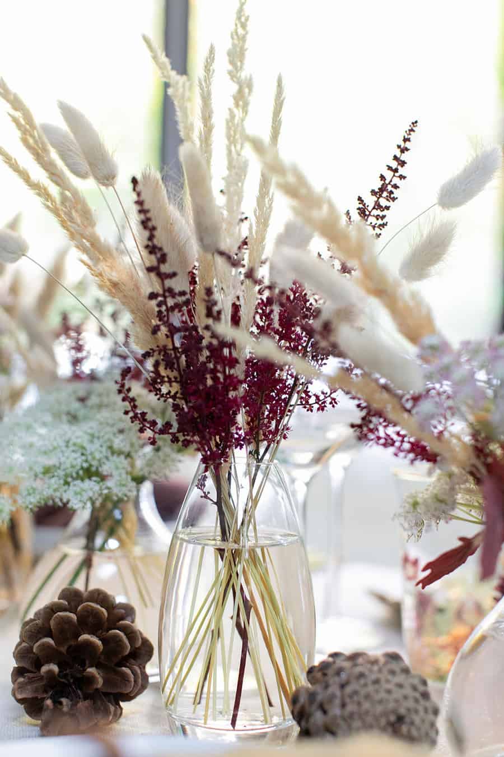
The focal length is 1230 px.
<question>Depth reading at the glass vase base at (234, 735)?
Options: 57.3 centimetres | 18.2 centimetres | 32.3 centimetres | 10.3 centimetres</question>
<answer>57.3 centimetres</answer>
<question>How far does the camera sit from the pine cone at (79, 661)?
Options: 37.6 centimetres | 62.4 centimetres | 22.7 centimetres | 13.7 centimetres</question>
<answer>62.4 centimetres</answer>
<question>I need the width of the pine cone at (79, 661).
Options: 6.8 centimetres | 3.4 centimetres</question>
<answer>6.8 centimetres</answer>
<question>width of the small glass vase at (237, 608)?
Options: 4.1 centimetres | 7.3 centimetres | 12.9 centimetres</question>
<answer>7.3 centimetres</answer>
<question>In the real world, how long is the small glass vase at (237, 608)?
Options: 13.5 centimetres | 7.7 centimetres</question>
<answer>13.5 centimetres</answer>
<question>Report the depth value at the burgundy astilbe sprig at (218, 367).
Options: 57.1 centimetres | 195.9 centimetres | 105.8 centimetres | 362.8 centimetres</question>
<answer>57.1 centimetres</answer>
<question>Length of the glass vase base at (234, 735)?
Options: 6.1 centimetres | 12.7 centimetres | 2.9 centimetres</question>
<answer>6.1 centimetres</answer>
<question>I'm wondering how far the small glass vase at (237, 608) is from the burgundy astilbe sprig at (218, 367).
Options: 3.8 centimetres | 6.6 centimetres | 2.2 centimetres | 11.4 centimetres</question>
<answer>11.4 centimetres</answer>
